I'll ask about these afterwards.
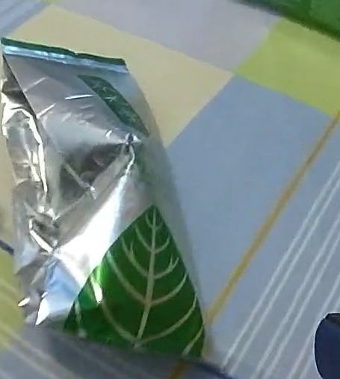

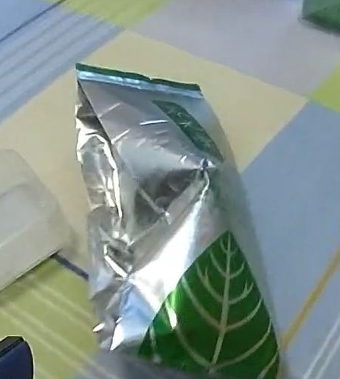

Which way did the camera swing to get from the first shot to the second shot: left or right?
Left.
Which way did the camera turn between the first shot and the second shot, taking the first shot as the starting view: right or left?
Left.
